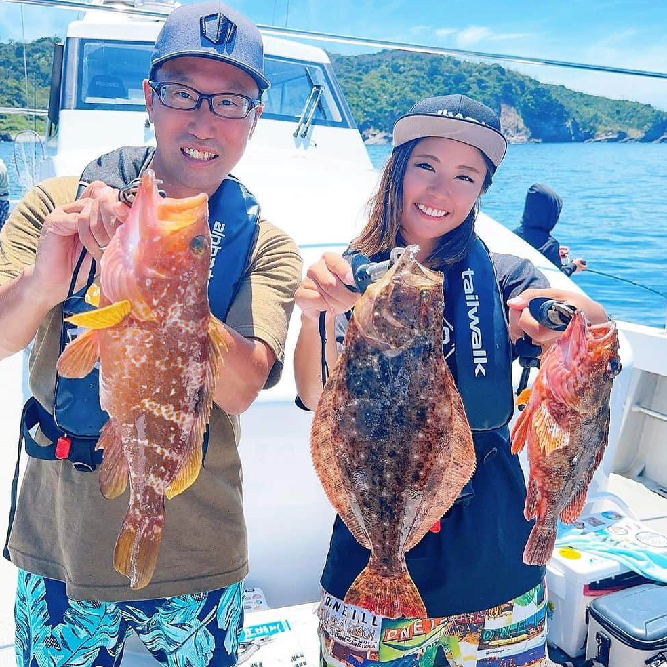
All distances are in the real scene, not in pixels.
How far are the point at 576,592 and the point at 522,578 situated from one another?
5.94ft

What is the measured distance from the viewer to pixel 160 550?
7.32ft

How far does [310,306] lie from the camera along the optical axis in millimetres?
2061

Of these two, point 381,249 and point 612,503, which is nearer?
point 381,249

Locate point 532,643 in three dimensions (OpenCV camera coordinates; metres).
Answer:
(0.76, 1.18, 2.43)

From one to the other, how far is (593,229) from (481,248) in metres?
31.5

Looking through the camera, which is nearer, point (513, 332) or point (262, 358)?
point (262, 358)

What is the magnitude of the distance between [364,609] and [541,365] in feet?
3.59

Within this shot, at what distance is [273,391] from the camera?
3.49 meters

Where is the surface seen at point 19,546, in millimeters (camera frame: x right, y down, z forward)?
(-1118, 758, 2245)

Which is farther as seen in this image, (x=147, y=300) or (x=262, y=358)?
(x=262, y=358)

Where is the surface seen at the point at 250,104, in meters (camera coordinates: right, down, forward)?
(-0.29, -0.80, 2.21)

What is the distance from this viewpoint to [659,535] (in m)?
4.40

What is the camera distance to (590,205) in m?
38.9

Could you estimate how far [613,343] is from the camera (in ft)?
7.01

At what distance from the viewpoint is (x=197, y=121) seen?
2.10 metres

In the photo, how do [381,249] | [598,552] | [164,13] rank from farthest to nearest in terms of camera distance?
1. [164,13]
2. [598,552]
3. [381,249]

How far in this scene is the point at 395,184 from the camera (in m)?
2.48

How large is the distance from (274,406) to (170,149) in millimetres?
1680

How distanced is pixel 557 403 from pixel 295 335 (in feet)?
6.06

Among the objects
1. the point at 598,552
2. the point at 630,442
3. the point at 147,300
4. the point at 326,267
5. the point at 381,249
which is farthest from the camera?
the point at 630,442

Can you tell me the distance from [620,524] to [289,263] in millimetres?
3396

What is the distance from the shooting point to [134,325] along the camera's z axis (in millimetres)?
1704
